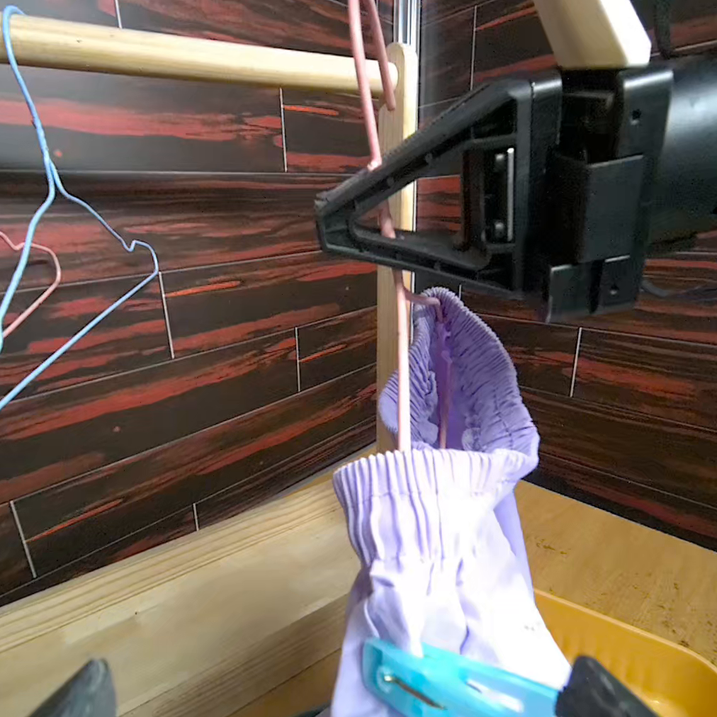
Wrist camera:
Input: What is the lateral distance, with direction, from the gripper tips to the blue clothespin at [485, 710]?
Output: 1.4 inches right
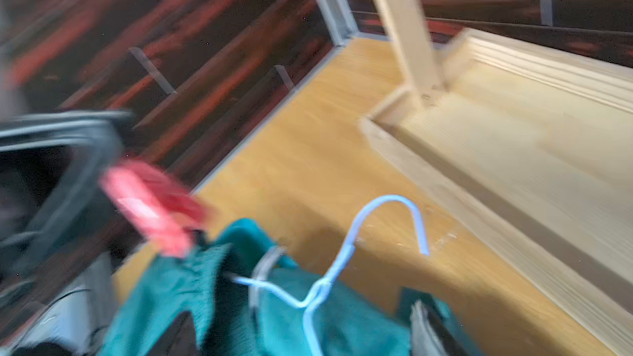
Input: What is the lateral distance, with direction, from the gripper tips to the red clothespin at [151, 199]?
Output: 2.3 inches left
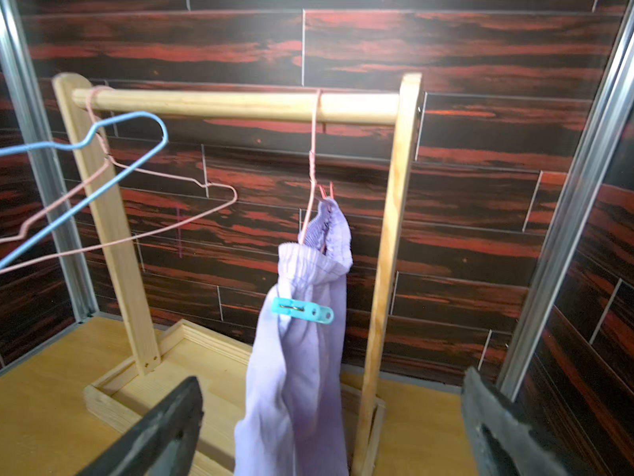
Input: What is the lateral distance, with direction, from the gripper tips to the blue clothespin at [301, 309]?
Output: 0.9 inches left
